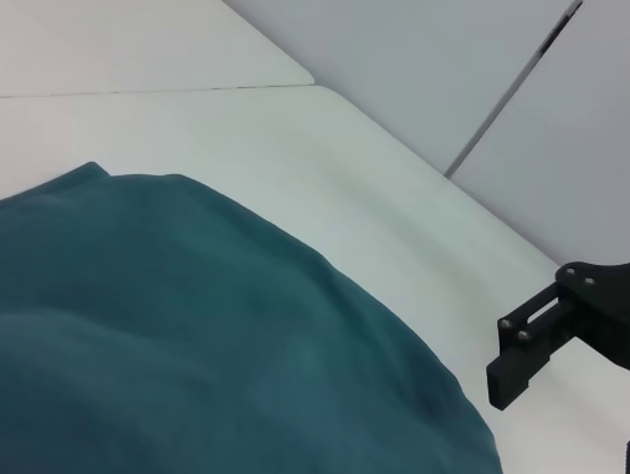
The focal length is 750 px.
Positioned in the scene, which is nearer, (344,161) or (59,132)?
(59,132)

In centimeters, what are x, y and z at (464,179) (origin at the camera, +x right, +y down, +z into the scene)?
(15.9, -6.1, 81.1)

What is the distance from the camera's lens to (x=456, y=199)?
77.7 cm

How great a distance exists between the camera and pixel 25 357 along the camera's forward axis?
9.16 inches

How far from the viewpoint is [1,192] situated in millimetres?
382

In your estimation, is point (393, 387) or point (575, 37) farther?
point (575, 37)

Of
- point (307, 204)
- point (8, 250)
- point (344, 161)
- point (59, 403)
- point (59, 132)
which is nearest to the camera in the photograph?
point (59, 403)

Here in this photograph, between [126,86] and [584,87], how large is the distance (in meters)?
0.432

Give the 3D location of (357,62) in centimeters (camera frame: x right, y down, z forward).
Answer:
(4.6, -19.2, 83.1)

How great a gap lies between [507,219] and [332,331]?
0.498 metres

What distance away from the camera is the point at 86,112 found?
1.629 feet

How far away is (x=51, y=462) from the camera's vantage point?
213 mm

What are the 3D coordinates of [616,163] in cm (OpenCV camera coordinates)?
(28.8, -7.0, 73.5)

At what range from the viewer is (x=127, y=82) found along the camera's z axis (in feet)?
1.860

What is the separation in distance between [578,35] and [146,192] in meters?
0.502

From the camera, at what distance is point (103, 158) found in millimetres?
463

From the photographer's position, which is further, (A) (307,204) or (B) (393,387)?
(A) (307,204)

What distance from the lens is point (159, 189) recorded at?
390 mm

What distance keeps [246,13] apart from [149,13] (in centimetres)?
18.5

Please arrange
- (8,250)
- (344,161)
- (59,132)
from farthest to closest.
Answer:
(344,161)
(59,132)
(8,250)

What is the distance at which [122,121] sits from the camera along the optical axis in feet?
1.689

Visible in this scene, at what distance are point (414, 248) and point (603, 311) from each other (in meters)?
0.319

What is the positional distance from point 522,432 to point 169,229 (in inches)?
10.23
